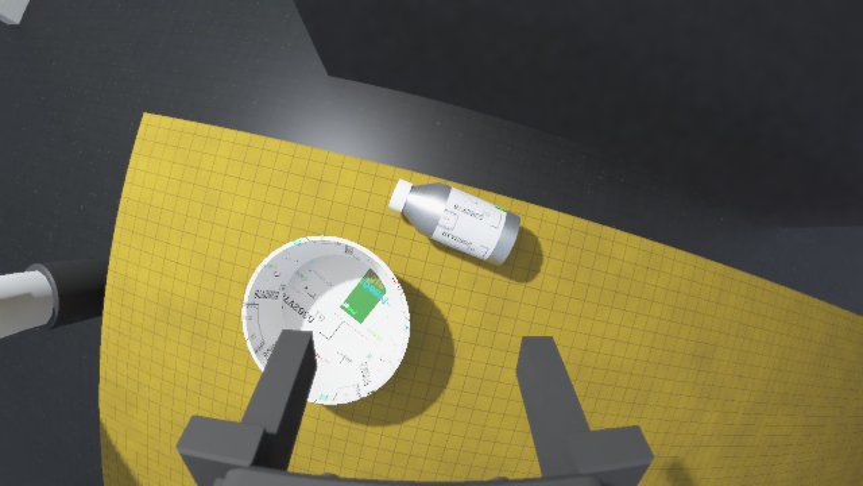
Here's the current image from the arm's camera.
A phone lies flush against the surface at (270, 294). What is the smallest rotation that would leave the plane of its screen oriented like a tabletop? 75°
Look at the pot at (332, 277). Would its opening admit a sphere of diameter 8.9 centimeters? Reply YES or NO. YES
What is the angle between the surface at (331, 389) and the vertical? 11°
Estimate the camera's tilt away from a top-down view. 4°
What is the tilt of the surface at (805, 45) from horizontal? 90°
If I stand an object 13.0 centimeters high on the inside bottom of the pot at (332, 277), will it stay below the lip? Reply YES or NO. NO
